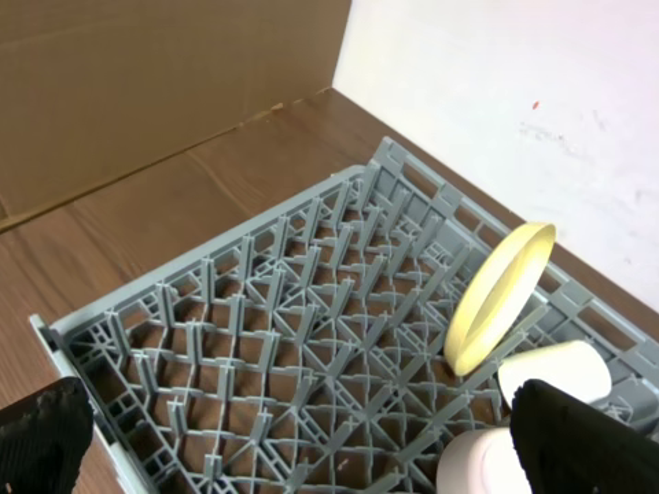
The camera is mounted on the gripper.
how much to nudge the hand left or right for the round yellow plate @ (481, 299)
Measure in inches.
6.5 inches to the right
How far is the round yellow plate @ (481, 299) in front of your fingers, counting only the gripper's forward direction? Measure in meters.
0.269 meters
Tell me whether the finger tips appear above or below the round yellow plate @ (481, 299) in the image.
below
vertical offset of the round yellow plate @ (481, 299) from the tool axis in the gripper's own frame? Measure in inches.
5.8 inches down
